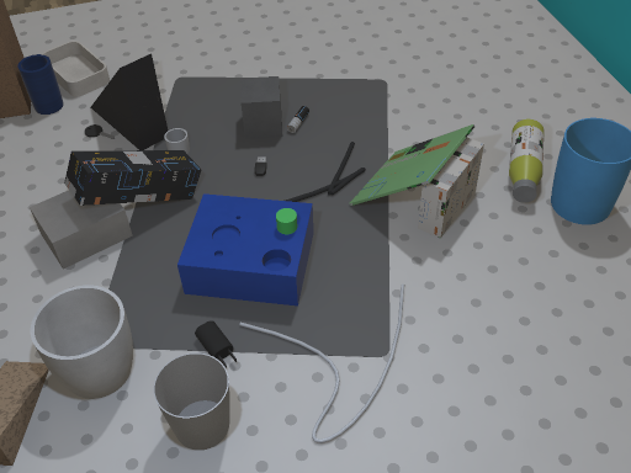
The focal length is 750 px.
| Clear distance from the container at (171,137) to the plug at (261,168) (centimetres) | 10 |
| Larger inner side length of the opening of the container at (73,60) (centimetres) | 11 |
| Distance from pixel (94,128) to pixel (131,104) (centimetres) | 12 |
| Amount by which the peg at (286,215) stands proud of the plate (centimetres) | 2 |
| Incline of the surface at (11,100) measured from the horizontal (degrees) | 90 |
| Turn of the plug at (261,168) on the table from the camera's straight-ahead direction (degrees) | 3 |
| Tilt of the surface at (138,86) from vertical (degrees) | 0 |
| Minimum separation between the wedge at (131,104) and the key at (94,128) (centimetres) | 1 |
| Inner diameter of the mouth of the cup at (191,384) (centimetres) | 7 |
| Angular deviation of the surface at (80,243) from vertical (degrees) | 0 |
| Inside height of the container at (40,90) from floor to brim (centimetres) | 7 |
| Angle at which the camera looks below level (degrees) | 47 |
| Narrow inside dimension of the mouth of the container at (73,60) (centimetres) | 6 |
